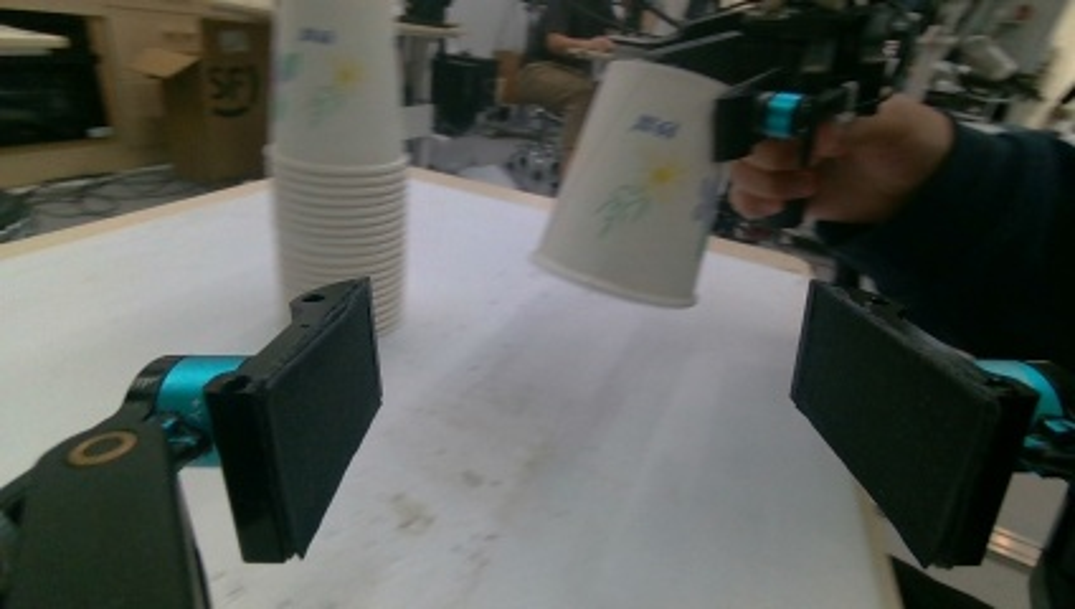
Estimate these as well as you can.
Along whichever side is longest, how long is the paper cup located at [630, 227] in cm? A rough figure will do. approximately 8 cm
Tell me how wide the paper cup located at [630, 227] is. Use cm. A rough figure will do. approximately 6 cm
Estimate the distance between the camera and the paper cup located at [630, 227]. Use cm. A rough figure will do. approximately 20 cm
